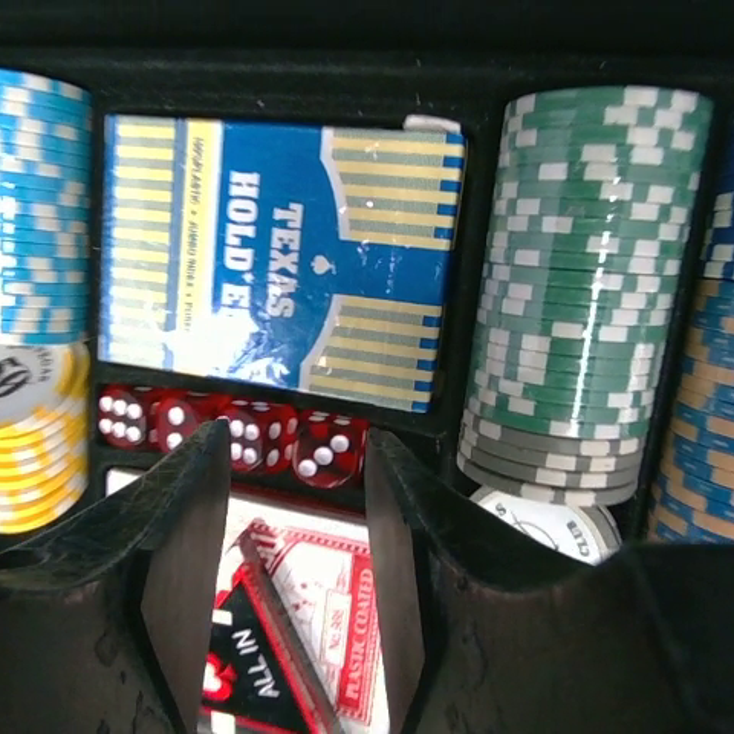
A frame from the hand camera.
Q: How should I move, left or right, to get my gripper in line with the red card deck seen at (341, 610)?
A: Right.
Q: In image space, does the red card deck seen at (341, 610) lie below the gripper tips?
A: Yes.
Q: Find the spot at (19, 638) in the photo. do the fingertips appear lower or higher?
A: Higher.
